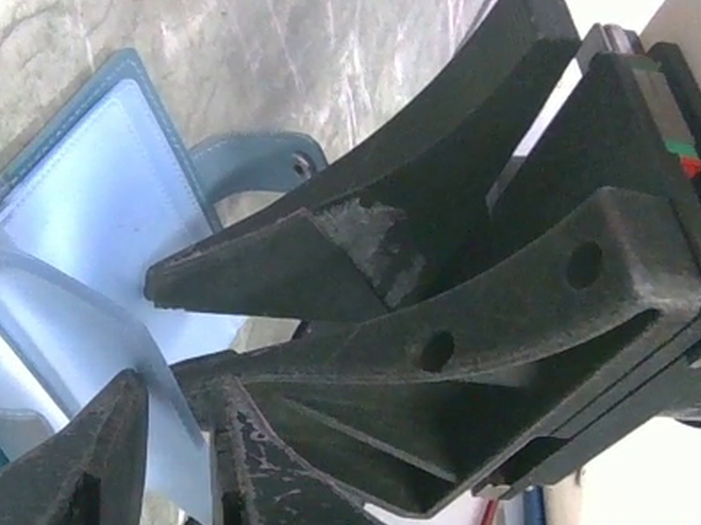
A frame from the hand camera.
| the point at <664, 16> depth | 0.169 m |
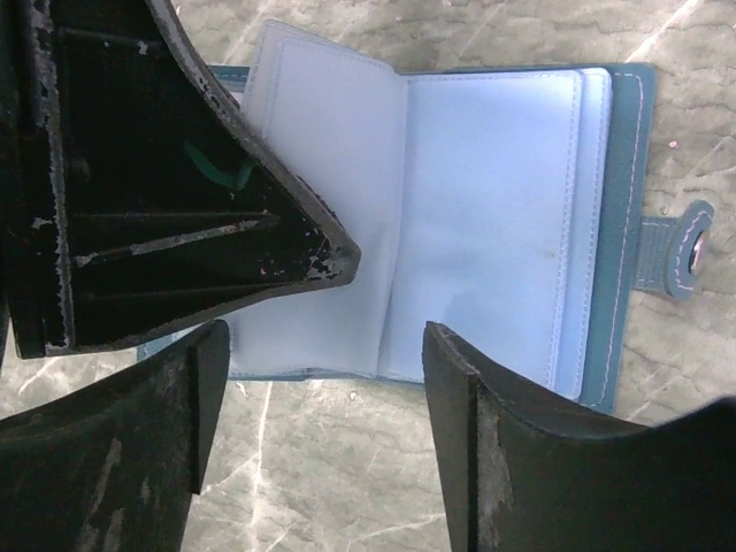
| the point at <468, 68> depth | 0.156 m |
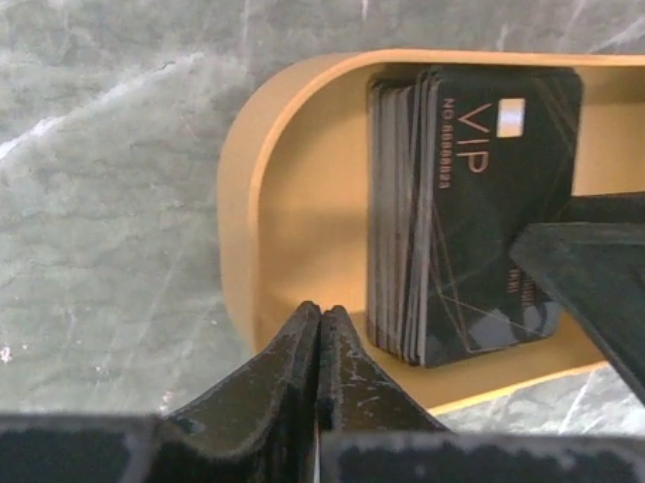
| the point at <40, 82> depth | 0.154 m |
